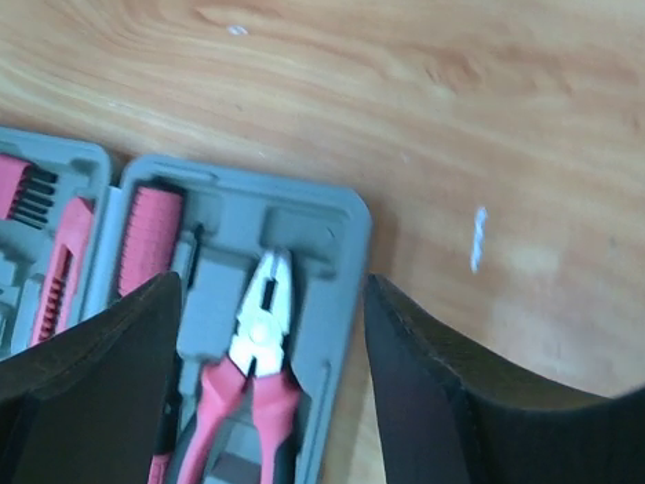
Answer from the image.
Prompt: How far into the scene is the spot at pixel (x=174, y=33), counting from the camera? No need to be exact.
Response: About 28 cm

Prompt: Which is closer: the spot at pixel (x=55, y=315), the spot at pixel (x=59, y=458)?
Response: The spot at pixel (x=59, y=458)

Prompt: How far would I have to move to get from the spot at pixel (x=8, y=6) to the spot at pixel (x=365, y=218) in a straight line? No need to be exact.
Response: About 26 cm

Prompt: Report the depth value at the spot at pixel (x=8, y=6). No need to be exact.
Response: About 31 cm

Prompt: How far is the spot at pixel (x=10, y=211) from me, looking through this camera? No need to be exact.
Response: About 29 cm

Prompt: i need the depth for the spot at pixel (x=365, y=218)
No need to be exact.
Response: About 22 cm

